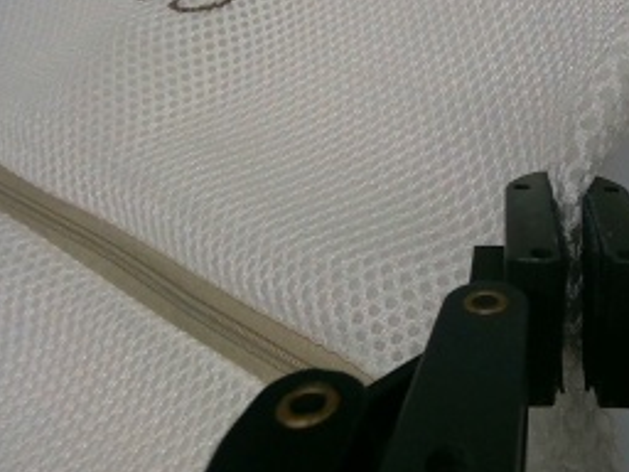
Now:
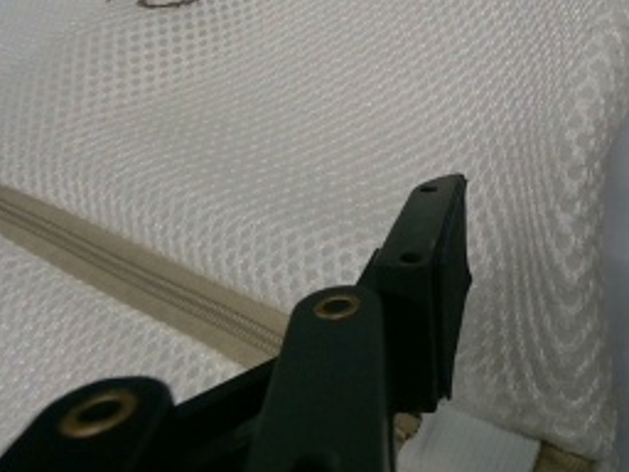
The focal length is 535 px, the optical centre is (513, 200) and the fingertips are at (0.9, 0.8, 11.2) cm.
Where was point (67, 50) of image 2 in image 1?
[105, 56]
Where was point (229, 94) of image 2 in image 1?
[262, 106]
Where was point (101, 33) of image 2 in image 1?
[137, 38]
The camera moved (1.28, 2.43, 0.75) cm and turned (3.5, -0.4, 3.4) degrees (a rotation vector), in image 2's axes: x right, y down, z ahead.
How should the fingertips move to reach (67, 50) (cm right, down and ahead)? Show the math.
In image 1: (105, 56)
Lens distortion: small
Without the rotation = (105, 56) rotated by (-3.5, 0.4, -3.4) degrees = (109, 115)
Disparity in y = 115 - 50 = 65 px
Pixels from centre = 115 - 200 = -85 px
Depth = (focal length × move down - pixels from centre × move ahead) / disparity = (535 × 2.43 - (-85) × 0.75) / 65 = (1300.05 - (-63.75)) / 65 = 1363.8 / 65 = 21.0 cm
Right of the camera ≈ -17.7 cm
Down from the camera ≈ -5.9 cm
Offset = (right, down, depth) - fingertips = (-17.7, -5.9, 21.0) - (0.9, 0.8, 11.2) = (-18.6, -6.7, 9.8) cm
If I closed now, would that point be between the fingertips? no
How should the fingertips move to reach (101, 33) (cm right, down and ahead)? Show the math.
In image 1: (137, 38)
Lens distortion: small
Without the rotation = (137, 38) rotated by (-3.5, 0.4, -3.4) degrees = (140, 96)
Disparity in y = 96 - 33 = 63 px
Pixels from centre = 96 - 200 = -104 px
Depth = (focal length × move down - pixels from centre × move ahead) / disparity = (535 × 2.43 - (-104) × 0.75) / 63 = (1300.05 - (-78)) / 63 = 1378.05 / 63 = 21.9 cm
Right of the camera ≈ -17.1 cm
Down from the camera ≈ -6.9 cm
Offset = (right, down, depth) - fingertips = (-17.1, -6.9, 21.9) - (0.9, 0.8, 11.2) = (-18.0, -7.7, 10.7) cm
If I closed now, would that point be between the fingertips? no
